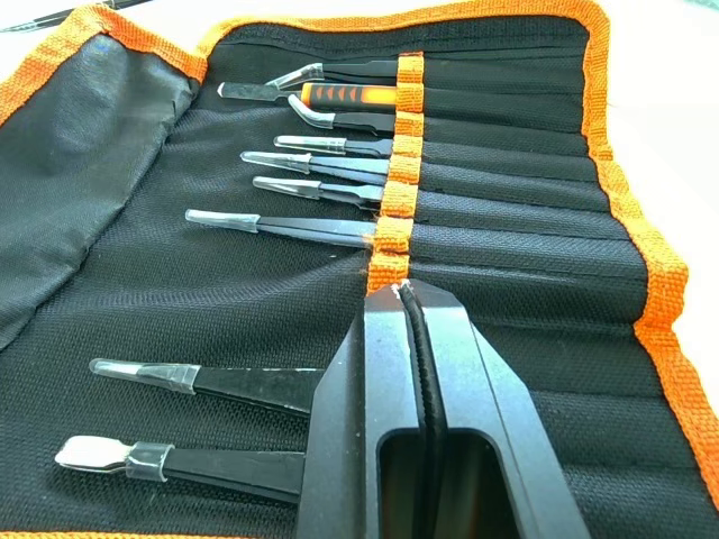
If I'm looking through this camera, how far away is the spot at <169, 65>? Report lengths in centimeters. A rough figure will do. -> approximately 18 cm
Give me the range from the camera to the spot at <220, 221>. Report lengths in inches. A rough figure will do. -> approximately 5 in
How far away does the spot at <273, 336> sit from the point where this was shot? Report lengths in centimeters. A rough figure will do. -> approximately 11 cm
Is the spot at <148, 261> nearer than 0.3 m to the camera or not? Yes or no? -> yes
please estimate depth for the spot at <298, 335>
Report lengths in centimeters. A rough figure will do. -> approximately 11 cm
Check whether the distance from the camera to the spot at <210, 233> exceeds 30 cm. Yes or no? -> no
